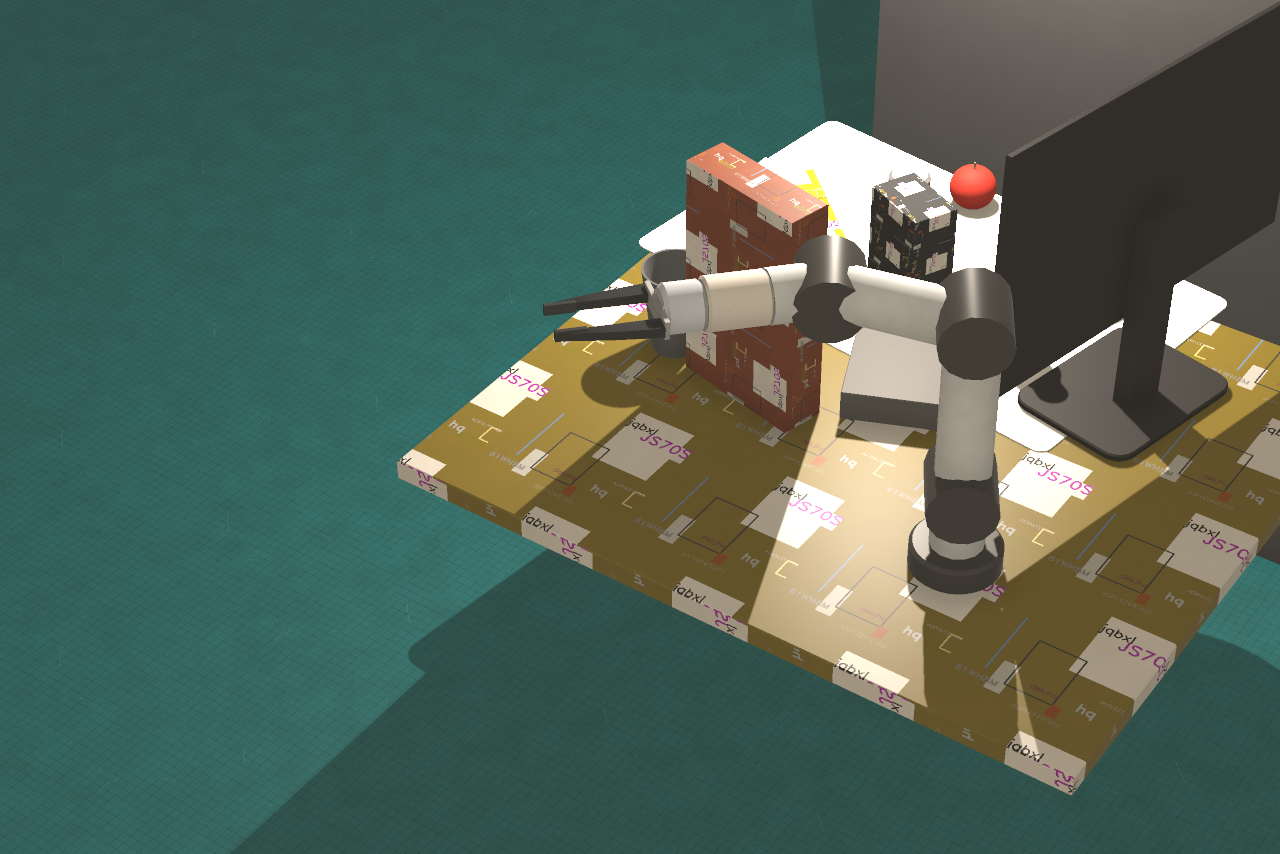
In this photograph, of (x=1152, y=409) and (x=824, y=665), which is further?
(x=1152, y=409)

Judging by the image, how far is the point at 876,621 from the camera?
108.03 inches

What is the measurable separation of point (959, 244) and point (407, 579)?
0.99 metres

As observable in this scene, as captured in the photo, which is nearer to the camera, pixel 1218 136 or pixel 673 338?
pixel 1218 136

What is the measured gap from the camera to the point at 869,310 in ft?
8.68

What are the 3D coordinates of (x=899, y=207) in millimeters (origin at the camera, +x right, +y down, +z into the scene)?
(317, -268, 3086)

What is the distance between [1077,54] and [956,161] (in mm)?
291

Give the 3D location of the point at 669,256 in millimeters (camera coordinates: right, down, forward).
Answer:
(36, -209, 3098)

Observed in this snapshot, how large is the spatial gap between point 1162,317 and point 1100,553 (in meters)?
0.31

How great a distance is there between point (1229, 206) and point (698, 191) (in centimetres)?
63.7

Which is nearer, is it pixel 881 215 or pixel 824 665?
pixel 824 665

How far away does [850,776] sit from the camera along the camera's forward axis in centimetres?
340.8

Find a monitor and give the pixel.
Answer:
(1136,236)

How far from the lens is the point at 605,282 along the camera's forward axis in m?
4.30

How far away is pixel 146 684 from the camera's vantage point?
11.669 ft

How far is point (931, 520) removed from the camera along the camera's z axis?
2718 mm

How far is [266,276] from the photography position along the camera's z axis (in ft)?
14.18

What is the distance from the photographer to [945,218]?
3.08 metres
